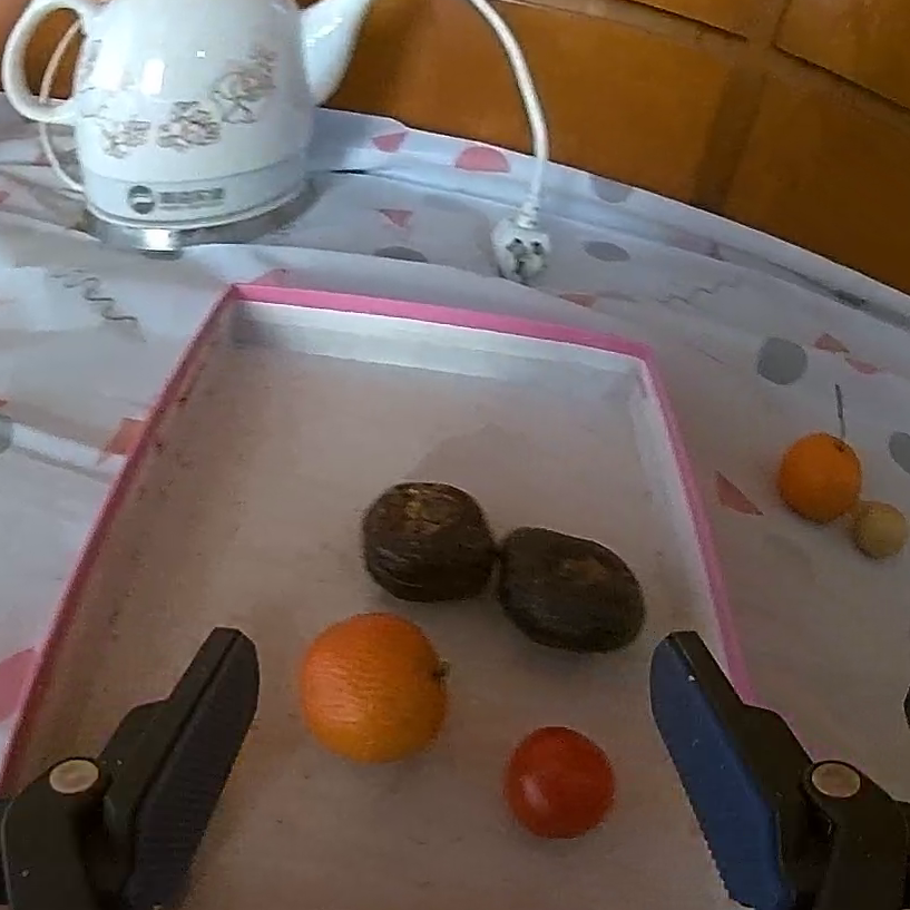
With pixel x growing to the right, is the x of the orange fruit located at x=374, y=676 minus the x of the dark brown wrinkled round fruit located at x=571, y=595 positive or negative? Negative
In a left-right mirrored copy of the photo, which side of the orange fruit located at x=374, y=676 is the dark brown wrinkled round fruit located at x=571, y=595 on, right or left? Left
If the photo were rotated 90 degrees clockwise, which would be further right: the small red fruit located at x=559, y=776 or the dark brown wrinkled round fruit located at x=571, y=595? The dark brown wrinkled round fruit
Calling sorted(objects, key=lambda o: o.y) on pixel coordinates with y pointing down, which is last, the small red fruit located at x=559, y=776 or the dark brown wrinkled round fruit located at x=571, y=595? The small red fruit
